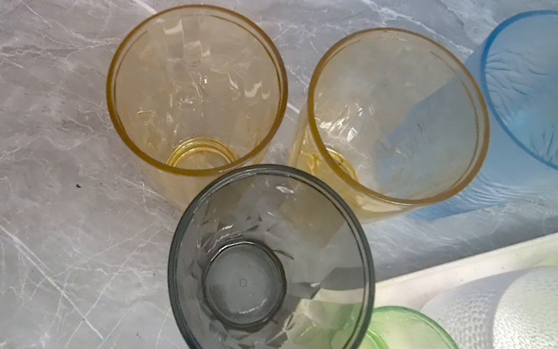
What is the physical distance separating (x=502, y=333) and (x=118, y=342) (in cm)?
22.8

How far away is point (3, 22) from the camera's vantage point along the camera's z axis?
31.6 centimetres

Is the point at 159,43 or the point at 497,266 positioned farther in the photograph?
the point at 497,266

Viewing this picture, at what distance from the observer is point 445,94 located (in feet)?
0.69

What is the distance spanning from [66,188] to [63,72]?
9.6 cm

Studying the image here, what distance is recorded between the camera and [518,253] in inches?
13.12

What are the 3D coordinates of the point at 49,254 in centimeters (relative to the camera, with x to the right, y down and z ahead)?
(-16.9, 5.5, 27.4)

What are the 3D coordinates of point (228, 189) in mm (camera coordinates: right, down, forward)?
(-24, 6, 174)

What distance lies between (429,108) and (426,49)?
0.099 feet

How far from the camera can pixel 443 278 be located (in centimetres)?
31.7

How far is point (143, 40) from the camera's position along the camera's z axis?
0.597 ft

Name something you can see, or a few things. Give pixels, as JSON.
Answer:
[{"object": "smoky grey glass", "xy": [270, 278]}]

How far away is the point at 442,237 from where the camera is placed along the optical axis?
332 mm

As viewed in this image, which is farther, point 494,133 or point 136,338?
point 136,338

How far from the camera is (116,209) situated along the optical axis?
0.29 meters

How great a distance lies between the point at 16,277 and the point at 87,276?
5.0 centimetres

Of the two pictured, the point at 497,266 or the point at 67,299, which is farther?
the point at 497,266

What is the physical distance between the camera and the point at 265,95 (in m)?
0.20
